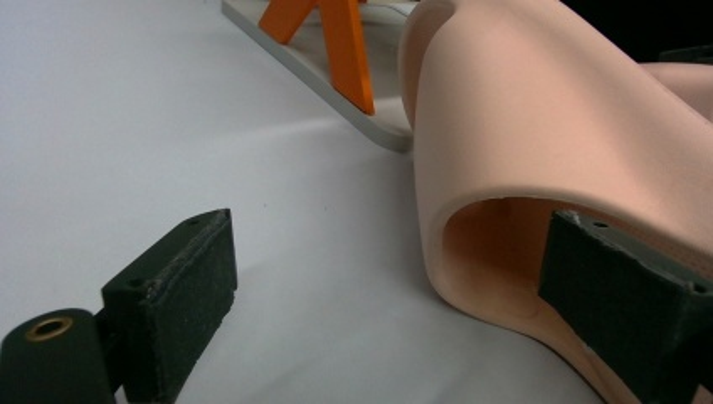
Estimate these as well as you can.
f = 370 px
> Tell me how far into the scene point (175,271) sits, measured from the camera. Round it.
Around 3 in
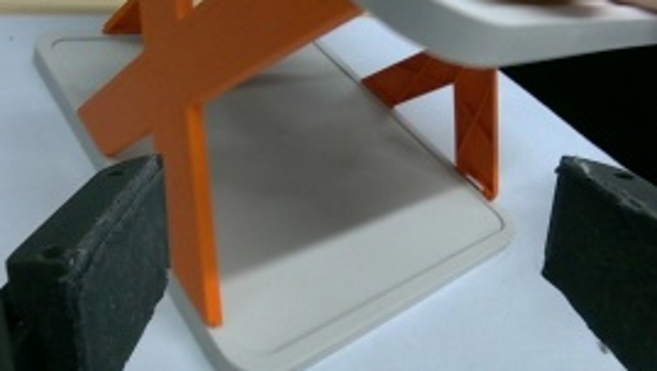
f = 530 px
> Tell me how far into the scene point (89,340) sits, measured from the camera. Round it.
Around 3 in
